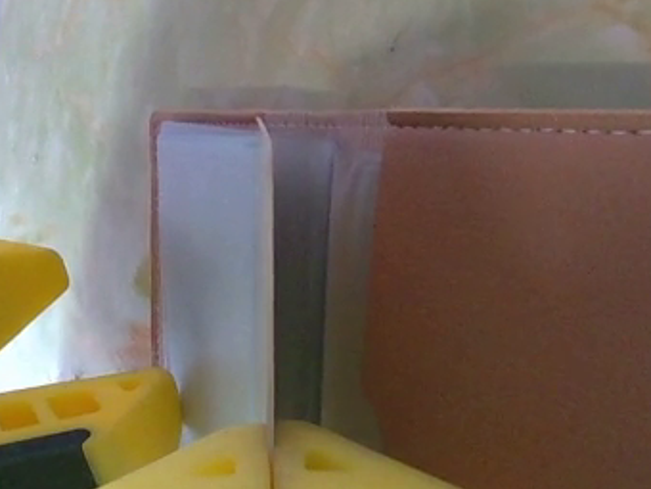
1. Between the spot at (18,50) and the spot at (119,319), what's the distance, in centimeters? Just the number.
24.0
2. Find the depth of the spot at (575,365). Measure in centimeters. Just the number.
8.6
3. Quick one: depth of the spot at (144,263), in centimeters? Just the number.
22.4
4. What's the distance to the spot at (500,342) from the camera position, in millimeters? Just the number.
95
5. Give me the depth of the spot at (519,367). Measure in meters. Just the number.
0.092
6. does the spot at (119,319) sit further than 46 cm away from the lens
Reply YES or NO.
NO
